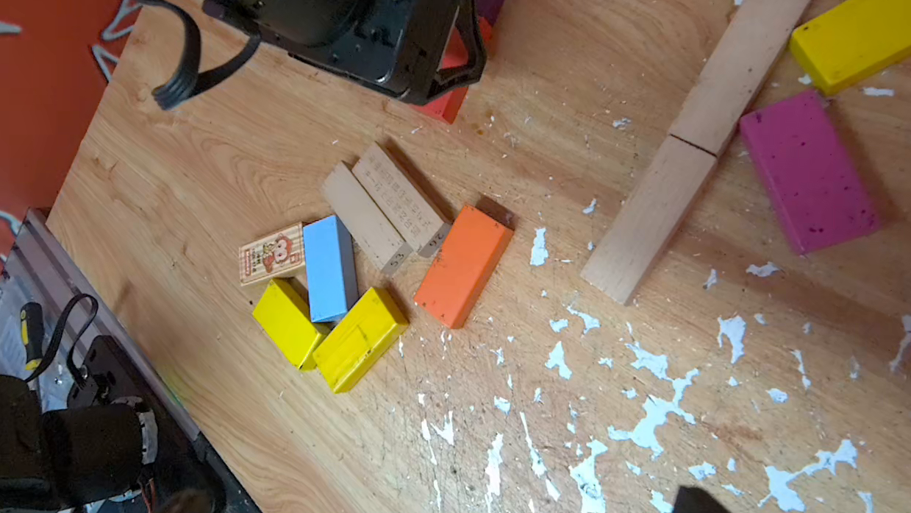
Question: If your eyes travel up the frame, which of the plain wood block at pixel 630,248 or the magenta block at pixel 806,171 is the final one they meet?
Answer: the magenta block

Question: If this photo were turned upside down, which would then appear higher in it: the plain wood block at pixel 630,248 or the magenta block at pixel 806,171?
Answer: the plain wood block

Question: Suppose a hand passes sideways just in front of the lens, blocking the magenta block at pixel 806,171 earlier than the plain wood block at pixel 630,248. From which side, left or right, did it enter?
Answer: right

